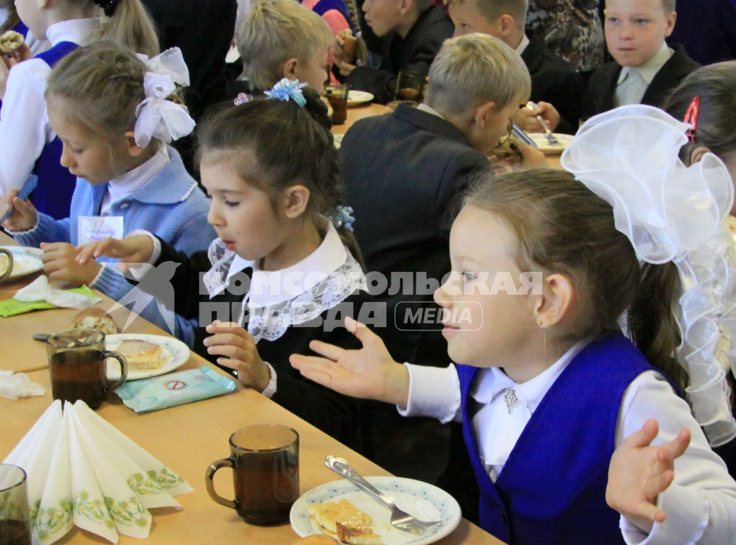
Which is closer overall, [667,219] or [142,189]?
[667,219]

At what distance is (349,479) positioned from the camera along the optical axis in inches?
50.1

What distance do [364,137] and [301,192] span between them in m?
0.88

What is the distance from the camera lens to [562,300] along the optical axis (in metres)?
1.42

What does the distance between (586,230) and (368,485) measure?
524mm

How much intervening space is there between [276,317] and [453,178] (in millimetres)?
839

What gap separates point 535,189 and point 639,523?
1.77 ft

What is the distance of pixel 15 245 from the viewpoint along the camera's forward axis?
2.39 meters

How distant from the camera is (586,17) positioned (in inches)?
203

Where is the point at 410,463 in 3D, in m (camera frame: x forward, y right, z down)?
(3.05, 0.14, 0.63)

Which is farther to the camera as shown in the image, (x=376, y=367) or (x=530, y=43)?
(x=530, y=43)

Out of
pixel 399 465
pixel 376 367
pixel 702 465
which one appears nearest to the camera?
pixel 702 465

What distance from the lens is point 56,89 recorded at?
2481 millimetres

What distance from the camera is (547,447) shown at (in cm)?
139

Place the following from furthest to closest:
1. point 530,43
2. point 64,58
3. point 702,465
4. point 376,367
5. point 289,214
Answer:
point 530,43
point 64,58
point 289,214
point 376,367
point 702,465

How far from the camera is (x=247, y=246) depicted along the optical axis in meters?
2.11

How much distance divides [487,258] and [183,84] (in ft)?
4.64

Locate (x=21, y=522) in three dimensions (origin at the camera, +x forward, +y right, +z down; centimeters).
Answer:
(110, -42, 31)

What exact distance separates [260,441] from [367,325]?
0.92m

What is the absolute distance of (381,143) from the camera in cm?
290

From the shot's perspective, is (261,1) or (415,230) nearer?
(415,230)

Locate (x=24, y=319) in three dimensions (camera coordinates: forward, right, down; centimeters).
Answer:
(195, -74, 10)

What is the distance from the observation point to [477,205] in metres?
1.54
